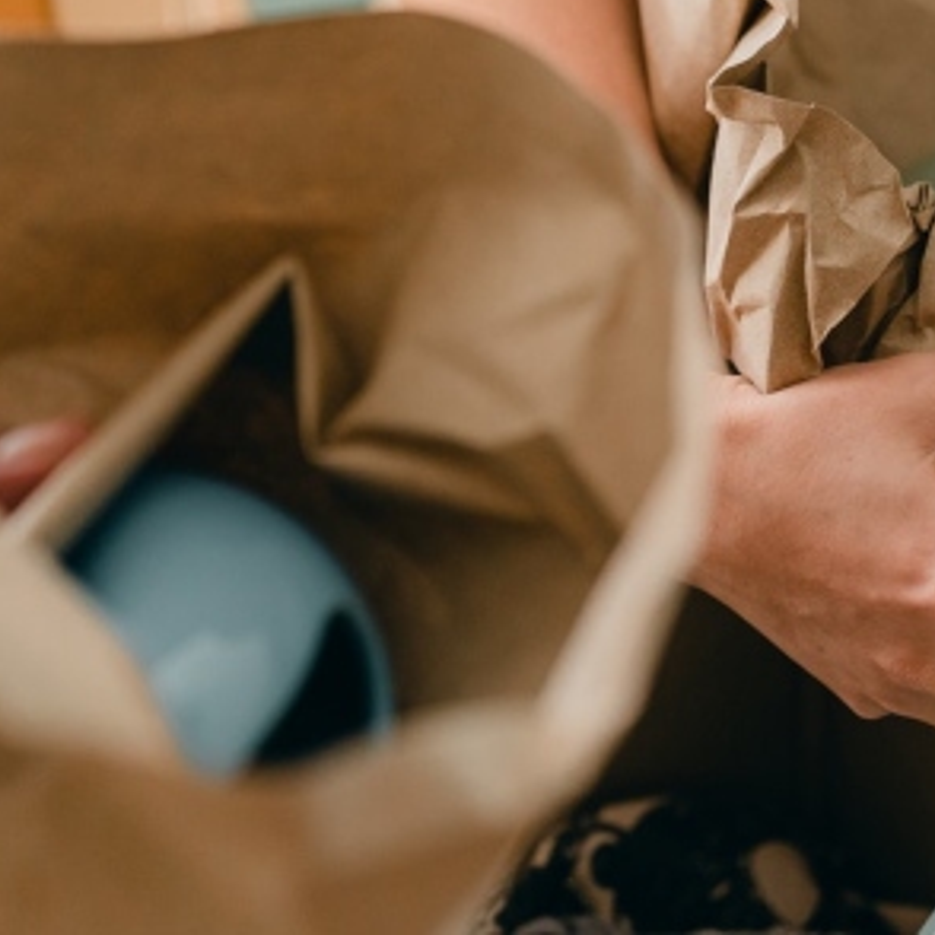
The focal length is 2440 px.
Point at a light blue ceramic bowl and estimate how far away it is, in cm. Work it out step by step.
Position in the image: (233, 621)
Edges: (112, 500), (351, 736)
Size in pixels = sqrt((351 - 112)^2 + (736 - 500)^2) = 336 px
Actual size: about 6.3 cm
Depth = focal length * actual size / size in pixels = 2440 * 6.3 / 336 = 45.8 cm
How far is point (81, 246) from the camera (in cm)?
48.9
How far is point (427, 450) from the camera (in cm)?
48.3
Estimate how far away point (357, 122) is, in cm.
47.2
